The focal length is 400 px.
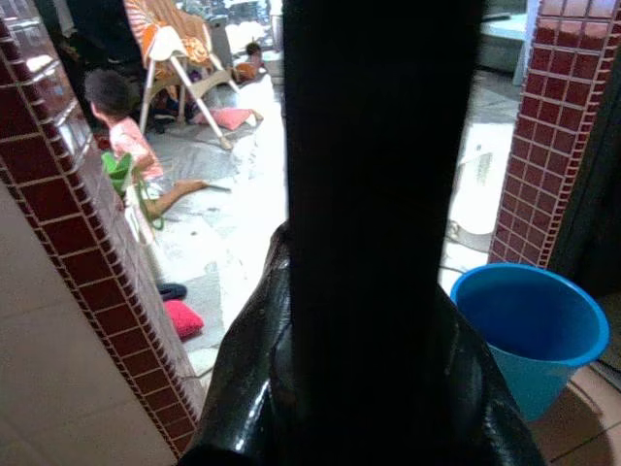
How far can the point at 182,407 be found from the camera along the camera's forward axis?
2.446 feet

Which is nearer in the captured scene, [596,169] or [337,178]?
[337,178]

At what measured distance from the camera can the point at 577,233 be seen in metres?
0.959

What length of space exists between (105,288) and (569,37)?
0.942 metres

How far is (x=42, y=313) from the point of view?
21.85 inches

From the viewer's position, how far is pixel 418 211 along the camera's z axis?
0.190 ft

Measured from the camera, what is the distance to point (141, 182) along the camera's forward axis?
3.850 feet

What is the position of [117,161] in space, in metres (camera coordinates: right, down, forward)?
(-0.519, -0.186, 1.065)

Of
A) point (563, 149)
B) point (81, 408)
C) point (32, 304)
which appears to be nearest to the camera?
point (32, 304)

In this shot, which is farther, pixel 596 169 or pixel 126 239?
pixel 596 169

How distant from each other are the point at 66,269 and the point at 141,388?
0.275 metres

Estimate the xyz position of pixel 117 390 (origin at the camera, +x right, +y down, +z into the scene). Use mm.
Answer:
(-329, 273, 673)

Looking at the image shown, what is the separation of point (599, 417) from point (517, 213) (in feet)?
1.603

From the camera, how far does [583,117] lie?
786 millimetres

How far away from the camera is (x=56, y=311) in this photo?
0.560 m

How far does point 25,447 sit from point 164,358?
285mm

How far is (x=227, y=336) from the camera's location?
0.242 feet
